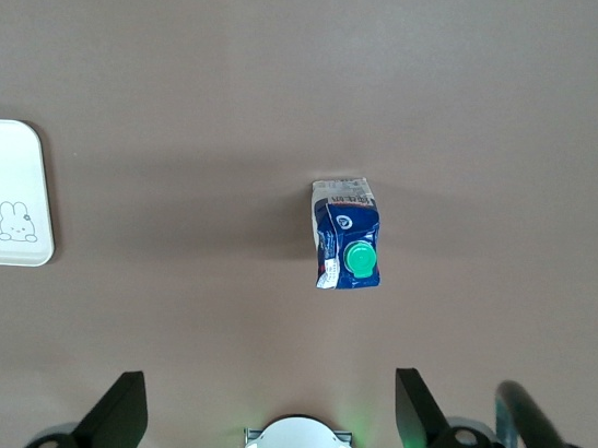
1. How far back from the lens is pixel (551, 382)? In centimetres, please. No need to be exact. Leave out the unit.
69
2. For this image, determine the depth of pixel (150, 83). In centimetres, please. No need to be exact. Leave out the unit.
57
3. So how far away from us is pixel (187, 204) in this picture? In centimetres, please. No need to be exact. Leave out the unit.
62
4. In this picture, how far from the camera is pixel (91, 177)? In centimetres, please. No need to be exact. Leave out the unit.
61
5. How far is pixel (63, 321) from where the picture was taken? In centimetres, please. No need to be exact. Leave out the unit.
69
